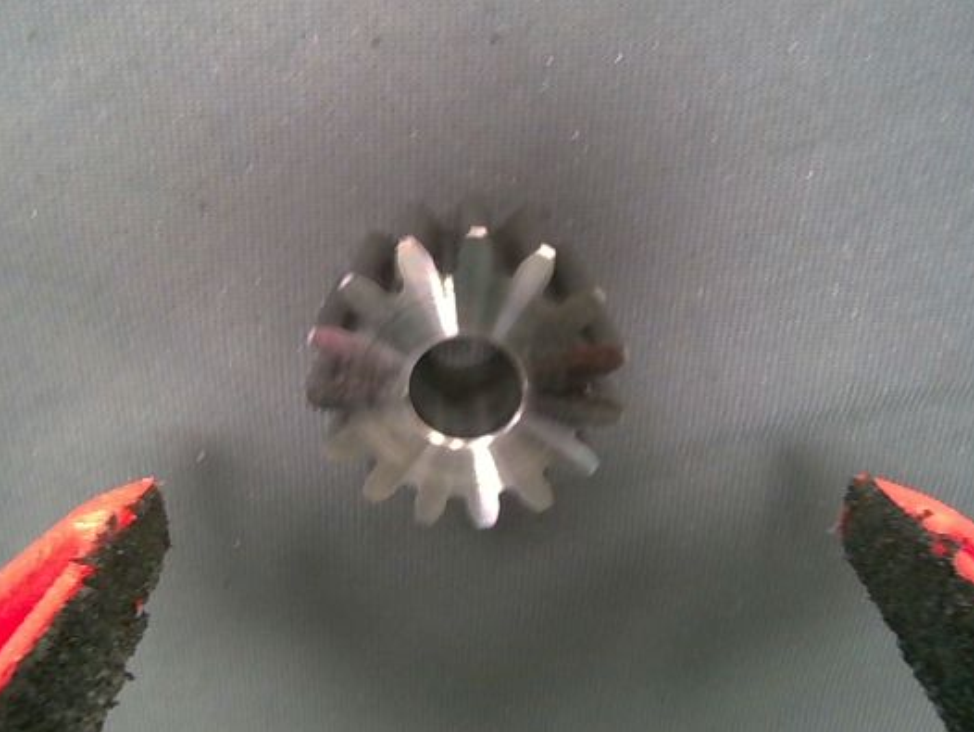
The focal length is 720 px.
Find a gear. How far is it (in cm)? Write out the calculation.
Pixel: (462, 373)
Endpoints: (339, 412), (607, 326)
Size in pixels = sqrt((607 - 339)**2 + (412 - 326)**2) = 281 px
True size ~ 3.8 cm
Depth = focal length * true size / size in pixels = 720 * 3.8 / 281 = 9.7 cm
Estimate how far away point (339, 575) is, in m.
0.132
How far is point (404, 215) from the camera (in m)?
0.109
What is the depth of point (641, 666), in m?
0.140
